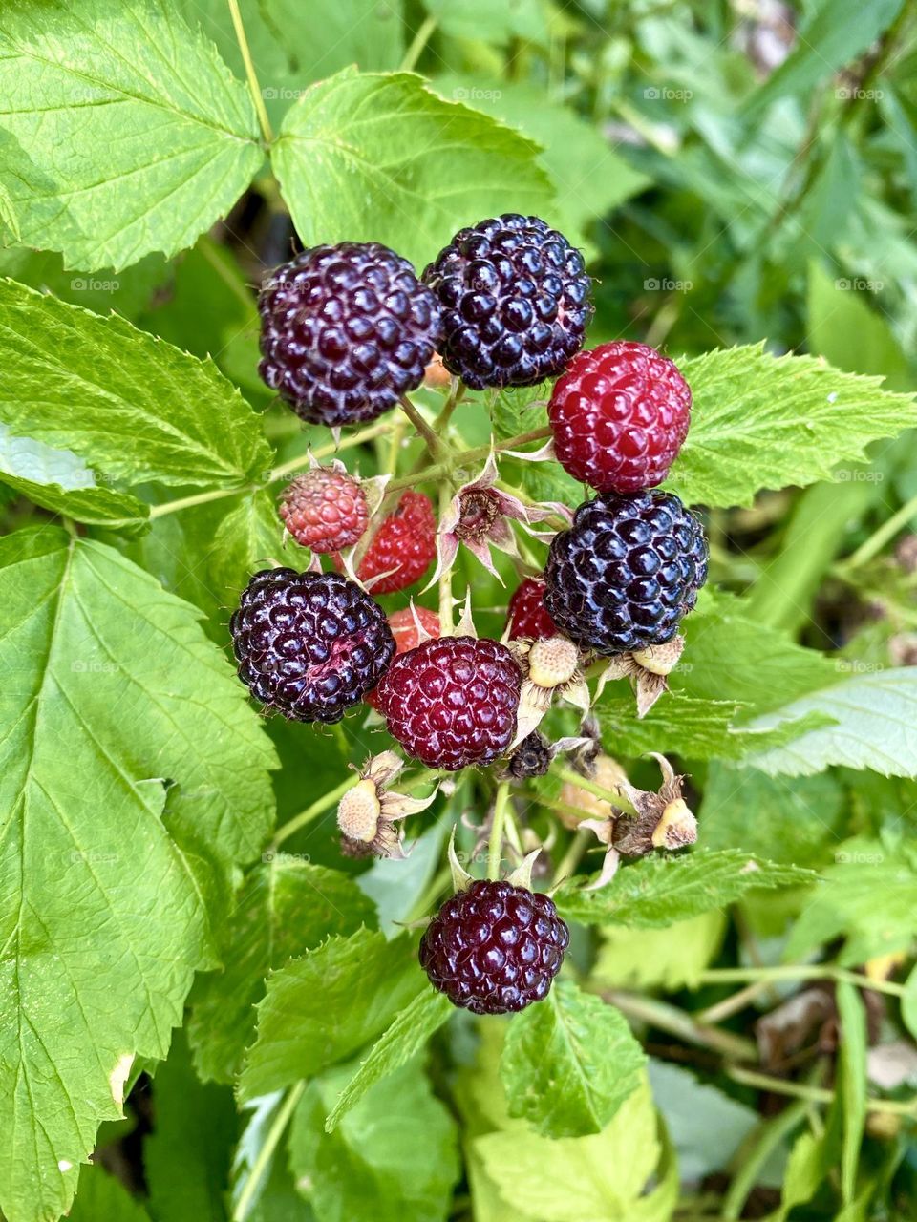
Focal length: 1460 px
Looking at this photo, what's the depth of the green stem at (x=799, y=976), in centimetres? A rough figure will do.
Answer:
19 centimetres
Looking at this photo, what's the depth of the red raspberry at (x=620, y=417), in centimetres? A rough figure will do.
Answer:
11 centimetres
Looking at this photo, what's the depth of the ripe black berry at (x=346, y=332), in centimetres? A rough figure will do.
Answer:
11 centimetres
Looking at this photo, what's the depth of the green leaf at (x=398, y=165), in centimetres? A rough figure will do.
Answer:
14 centimetres
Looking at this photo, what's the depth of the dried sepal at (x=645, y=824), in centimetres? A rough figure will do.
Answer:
13 centimetres
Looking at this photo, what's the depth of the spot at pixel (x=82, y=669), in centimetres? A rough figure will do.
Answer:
13 centimetres
